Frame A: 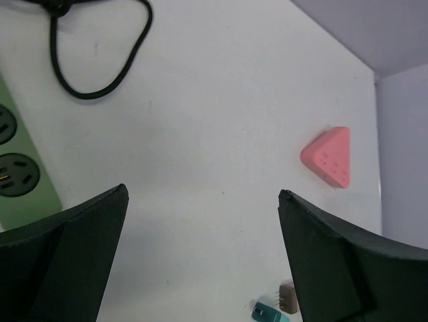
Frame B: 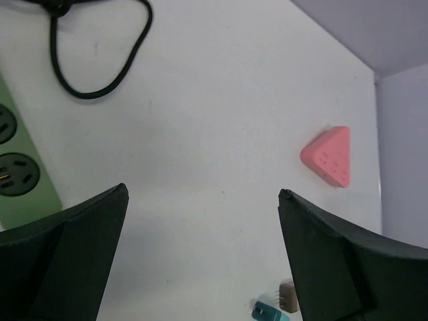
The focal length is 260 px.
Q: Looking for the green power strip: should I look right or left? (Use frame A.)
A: Left
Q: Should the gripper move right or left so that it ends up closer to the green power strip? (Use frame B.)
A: Left
